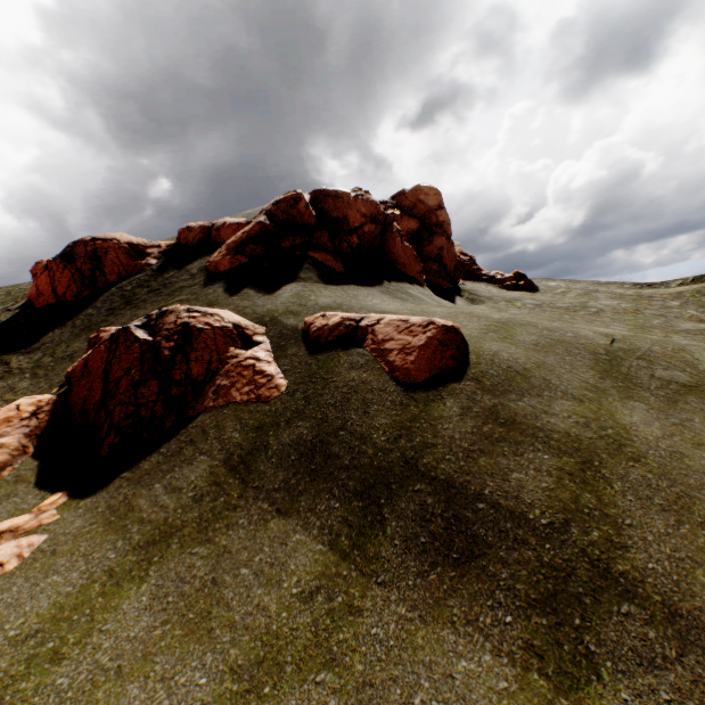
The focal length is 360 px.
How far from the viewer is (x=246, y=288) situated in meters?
15.1

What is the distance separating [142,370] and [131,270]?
12.9m

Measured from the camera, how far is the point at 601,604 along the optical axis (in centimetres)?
519

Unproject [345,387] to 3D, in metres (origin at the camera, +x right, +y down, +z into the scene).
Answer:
(-0.18, 0.90, 9.49)

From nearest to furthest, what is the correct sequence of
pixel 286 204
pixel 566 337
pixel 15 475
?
pixel 15 475
pixel 566 337
pixel 286 204

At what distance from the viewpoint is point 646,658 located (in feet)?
15.4

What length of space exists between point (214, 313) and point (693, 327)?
24.6m

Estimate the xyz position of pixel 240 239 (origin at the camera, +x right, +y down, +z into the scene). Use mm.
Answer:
(-5383, -5473, 17484)

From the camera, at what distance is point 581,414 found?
8568mm

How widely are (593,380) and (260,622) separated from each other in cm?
990

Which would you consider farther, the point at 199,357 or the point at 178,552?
the point at 199,357

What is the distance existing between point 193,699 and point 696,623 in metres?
6.70

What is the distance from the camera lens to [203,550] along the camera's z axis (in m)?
6.69

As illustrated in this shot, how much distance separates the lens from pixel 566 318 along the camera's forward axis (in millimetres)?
20721

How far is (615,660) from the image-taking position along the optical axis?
4.73 m

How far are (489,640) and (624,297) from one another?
27.9 metres

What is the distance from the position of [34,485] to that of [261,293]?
901cm

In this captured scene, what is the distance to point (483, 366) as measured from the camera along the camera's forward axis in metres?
9.62

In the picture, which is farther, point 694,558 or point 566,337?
point 566,337

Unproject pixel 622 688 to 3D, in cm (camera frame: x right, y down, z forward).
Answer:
(329, 408, 451)

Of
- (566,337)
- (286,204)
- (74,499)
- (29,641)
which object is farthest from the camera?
(286,204)

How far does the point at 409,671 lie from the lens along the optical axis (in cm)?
483

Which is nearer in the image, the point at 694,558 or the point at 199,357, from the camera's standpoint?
the point at 694,558
